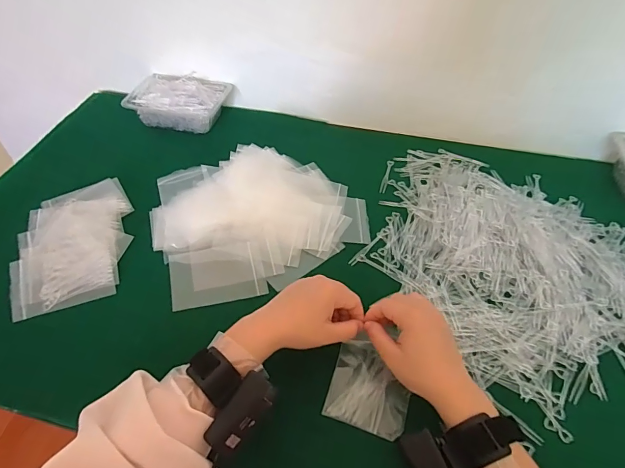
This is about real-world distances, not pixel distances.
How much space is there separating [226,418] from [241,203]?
307 millimetres

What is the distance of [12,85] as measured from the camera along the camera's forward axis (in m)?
0.942

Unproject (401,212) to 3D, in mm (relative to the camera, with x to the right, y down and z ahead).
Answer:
(130, -32, 605)

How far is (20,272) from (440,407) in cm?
50.6

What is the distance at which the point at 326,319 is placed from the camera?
1.349 feet

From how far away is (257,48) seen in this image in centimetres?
74.3

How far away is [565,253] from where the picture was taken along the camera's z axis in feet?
1.802

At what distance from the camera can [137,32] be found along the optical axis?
104.8 centimetres

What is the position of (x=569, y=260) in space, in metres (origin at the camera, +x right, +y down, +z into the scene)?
(0.329, 0.035, 0.541)

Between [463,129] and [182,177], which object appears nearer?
[182,177]

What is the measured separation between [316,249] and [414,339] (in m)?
0.189

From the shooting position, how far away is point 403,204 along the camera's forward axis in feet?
2.028

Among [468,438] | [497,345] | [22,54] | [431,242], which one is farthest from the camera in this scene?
[22,54]

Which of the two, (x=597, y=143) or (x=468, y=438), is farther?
(x=597, y=143)

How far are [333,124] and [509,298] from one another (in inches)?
17.44

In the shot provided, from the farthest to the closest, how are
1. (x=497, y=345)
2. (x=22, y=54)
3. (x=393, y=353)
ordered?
(x=22, y=54) > (x=497, y=345) > (x=393, y=353)

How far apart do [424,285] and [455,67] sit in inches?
16.11

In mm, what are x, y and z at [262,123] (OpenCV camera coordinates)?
(-103, -220, 782)

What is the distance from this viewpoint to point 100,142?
732mm

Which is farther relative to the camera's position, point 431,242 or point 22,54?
point 22,54

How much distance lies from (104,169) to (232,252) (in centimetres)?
38.0

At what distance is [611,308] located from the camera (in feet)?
1.645

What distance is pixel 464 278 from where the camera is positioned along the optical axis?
1.712 feet
